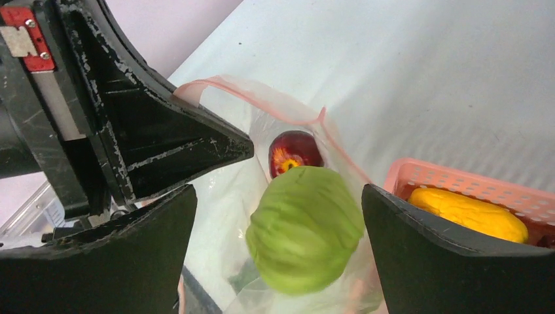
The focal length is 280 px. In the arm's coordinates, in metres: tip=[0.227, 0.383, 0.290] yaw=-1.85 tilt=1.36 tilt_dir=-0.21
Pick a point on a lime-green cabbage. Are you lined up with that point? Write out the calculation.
Lime-green cabbage: at (305, 231)
Where the gripper would land, going straight down: (298, 211)
Offset right in the picture ≈ 0.004 m
Offset up in the picture ≈ -0.013 m
Picture right, in the arm's axes = (cos(yaw), sin(yaw)) = (cos(-1.85), sin(-1.85)) = (-0.276, -0.961)
Picture up, in the arm's axes = (-sin(yaw), cos(yaw)) = (0.961, -0.276)
Move = offset right * picture right + offset up * picture up = 0.004 * (-0.276, -0.961) + (-0.013) * (0.961, -0.276) = (-0.014, 0.000) m
Goal = tip + move = (0.227, 0.383) + (-0.014, 0.000) = (0.213, 0.383) m
Distance to move = sqrt((-0.014)^2 + 0.000^2) = 0.014 m
Lined up (within 0.02 m)? 0.014 < 0.02, so yes
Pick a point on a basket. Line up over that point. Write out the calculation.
Basket: at (413, 173)
Where the gripper would land, going straight down: (298, 211)
Offset right in the picture ≈ 0.101 m
Offset up in the picture ≈ 0.082 m
Picture right, in the arm's axes = (cos(yaw), sin(yaw)) = (cos(-1.85), sin(-1.85)) = (-0.276, -0.961)
Picture up, in the arm's axes = (-sin(yaw), cos(yaw)) = (0.961, -0.276)
Move = offset right * picture right + offset up * picture up = 0.101 * (-0.276, -0.961) + 0.082 * (0.961, -0.276) = (0.051, -0.120) m
Goal = tip + move = (0.227, 0.383) + (0.051, -0.120) = (0.278, 0.263) m
Distance to move = sqrt(0.051^2 + (-0.120)^2) = 0.130 m
Lined up already (within 0.02 m)? 0.130 >= 0.02, so no
